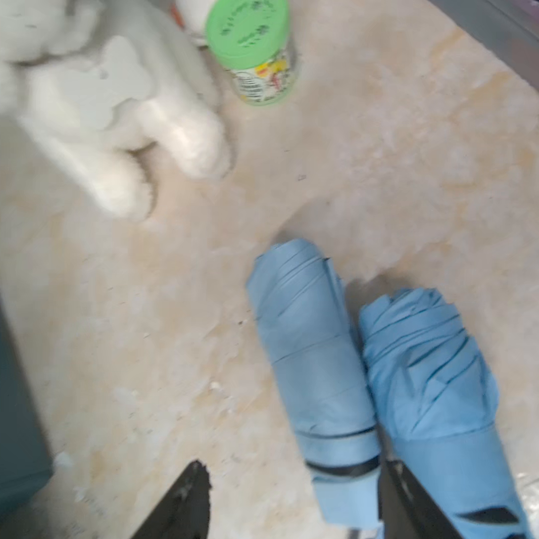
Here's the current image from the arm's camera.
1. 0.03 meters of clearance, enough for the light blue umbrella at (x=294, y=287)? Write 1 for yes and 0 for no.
0
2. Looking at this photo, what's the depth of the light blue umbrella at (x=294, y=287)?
The depth is 0.206 meters.
